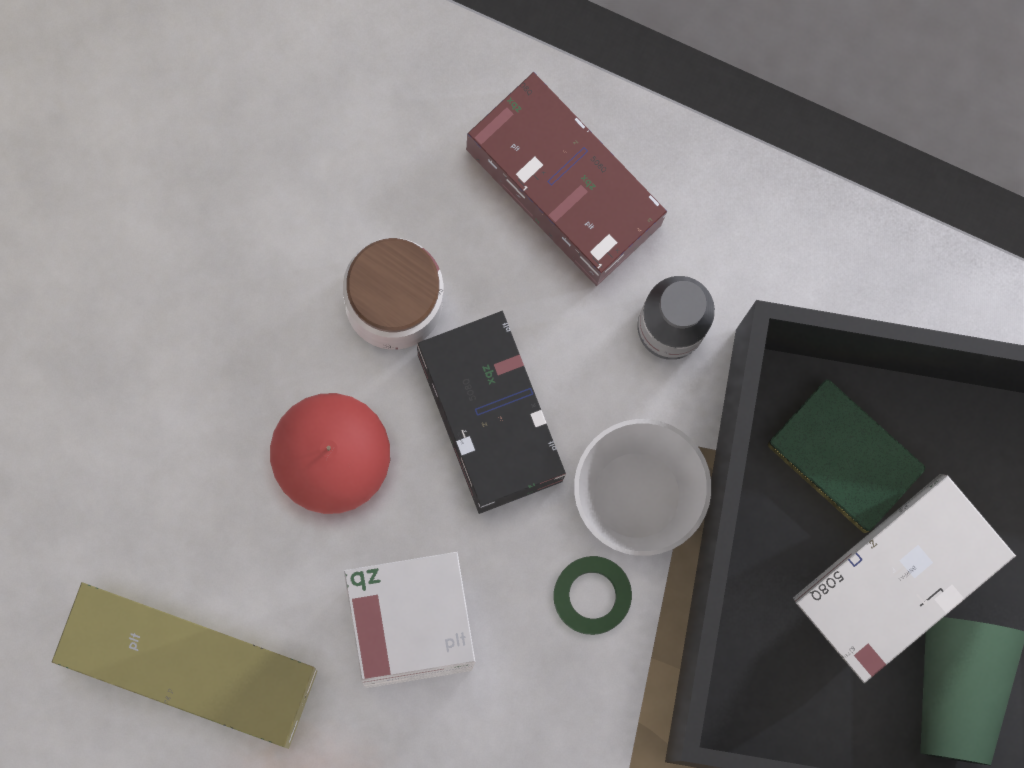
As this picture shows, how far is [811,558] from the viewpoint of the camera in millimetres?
2753

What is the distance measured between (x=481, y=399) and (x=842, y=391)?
0.259 meters

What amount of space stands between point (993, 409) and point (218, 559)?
54.0cm

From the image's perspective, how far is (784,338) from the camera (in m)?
2.692

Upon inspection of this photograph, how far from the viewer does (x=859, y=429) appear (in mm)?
2736

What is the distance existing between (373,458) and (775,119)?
3.723ft

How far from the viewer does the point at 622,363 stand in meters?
2.767

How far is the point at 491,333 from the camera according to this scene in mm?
2691

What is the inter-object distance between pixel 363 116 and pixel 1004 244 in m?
1.102

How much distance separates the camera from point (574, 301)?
277.1 cm

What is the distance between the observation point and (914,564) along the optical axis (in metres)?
2.631

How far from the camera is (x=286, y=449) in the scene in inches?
105.92

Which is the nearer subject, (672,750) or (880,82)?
(672,750)

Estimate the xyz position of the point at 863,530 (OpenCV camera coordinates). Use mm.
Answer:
(239, 100, 2742)

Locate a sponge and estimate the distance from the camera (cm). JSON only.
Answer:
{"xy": [846, 456], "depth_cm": 273.4}

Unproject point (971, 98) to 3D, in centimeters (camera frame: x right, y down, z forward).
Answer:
(39.1, -24.3, 343.7)

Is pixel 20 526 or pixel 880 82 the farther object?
pixel 880 82
